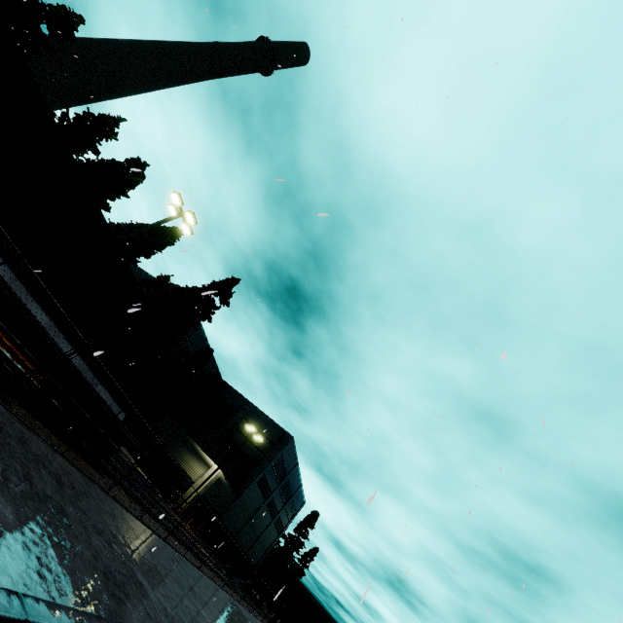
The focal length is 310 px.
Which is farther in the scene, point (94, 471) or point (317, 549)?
point (317, 549)

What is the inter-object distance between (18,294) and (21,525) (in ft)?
18.6

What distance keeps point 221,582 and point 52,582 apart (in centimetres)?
2328

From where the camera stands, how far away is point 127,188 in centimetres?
3209

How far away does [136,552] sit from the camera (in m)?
8.25

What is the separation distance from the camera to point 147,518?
529 inches

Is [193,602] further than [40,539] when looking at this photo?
Yes

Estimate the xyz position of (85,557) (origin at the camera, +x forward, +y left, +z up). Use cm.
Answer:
(525, 382, -415)

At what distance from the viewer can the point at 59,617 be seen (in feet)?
11.5

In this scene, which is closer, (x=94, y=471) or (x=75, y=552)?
(x=75, y=552)

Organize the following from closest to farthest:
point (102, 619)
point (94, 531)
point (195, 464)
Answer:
point (102, 619), point (94, 531), point (195, 464)

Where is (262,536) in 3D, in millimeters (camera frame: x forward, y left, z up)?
(48438, 7644, -35042)

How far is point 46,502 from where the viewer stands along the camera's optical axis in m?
5.42

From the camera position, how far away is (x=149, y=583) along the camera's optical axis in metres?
7.32

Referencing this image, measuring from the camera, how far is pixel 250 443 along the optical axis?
140ft

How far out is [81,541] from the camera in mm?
5566

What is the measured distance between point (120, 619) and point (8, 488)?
2.63 metres

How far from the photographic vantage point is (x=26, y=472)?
18.4 ft

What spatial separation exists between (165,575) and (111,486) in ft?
11.1

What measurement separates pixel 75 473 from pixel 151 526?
22.6 feet

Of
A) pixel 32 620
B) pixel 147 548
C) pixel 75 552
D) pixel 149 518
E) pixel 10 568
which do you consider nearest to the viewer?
pixel 32 620

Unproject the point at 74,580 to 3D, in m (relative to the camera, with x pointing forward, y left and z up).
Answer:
(4.40, 3.35, -3.80)

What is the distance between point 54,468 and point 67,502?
1228 mm
